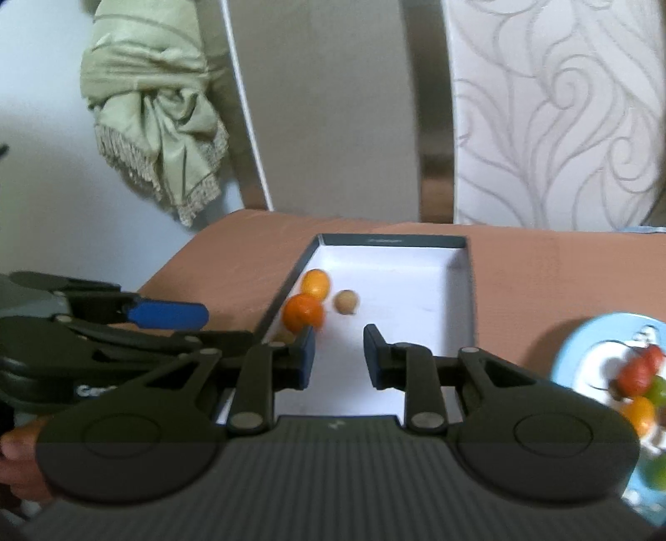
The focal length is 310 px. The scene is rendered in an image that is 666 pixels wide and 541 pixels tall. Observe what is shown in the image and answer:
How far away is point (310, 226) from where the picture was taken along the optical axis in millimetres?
470

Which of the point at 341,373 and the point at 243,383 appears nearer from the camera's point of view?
the point at 243,383

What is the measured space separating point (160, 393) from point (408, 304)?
0.265 meters

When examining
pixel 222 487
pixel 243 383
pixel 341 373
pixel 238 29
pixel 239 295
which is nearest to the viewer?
pixel 222 487

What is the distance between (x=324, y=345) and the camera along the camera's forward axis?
273 mm

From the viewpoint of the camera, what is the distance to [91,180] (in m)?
0.423

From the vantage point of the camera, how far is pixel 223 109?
472 mm

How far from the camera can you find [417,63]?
13.59 inches

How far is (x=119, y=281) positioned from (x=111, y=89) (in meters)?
0.375

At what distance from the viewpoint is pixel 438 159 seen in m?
0.413

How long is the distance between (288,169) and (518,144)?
38.9cm

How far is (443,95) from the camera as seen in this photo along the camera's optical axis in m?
0.356

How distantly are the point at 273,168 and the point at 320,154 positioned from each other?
0.097 metres

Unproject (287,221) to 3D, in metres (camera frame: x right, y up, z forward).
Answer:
(-0.083, 0.057, 0.498)

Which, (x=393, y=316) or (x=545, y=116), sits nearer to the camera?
(x=393, y=316)

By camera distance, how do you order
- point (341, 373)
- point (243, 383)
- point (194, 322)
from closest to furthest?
point (243, 383) → point (194, 322) → point (341, 373)

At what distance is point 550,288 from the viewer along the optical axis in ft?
0.918

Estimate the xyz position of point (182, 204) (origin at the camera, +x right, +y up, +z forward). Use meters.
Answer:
(-0.269, 0.091, 0.485)

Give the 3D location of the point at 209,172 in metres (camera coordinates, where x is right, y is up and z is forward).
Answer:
(-0.223, 0.147, 0.492)

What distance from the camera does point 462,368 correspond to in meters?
0.080

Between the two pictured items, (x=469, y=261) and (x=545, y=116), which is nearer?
(x=469, y=261)

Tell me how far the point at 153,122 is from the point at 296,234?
0.302 meters

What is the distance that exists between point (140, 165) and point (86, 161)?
159mm
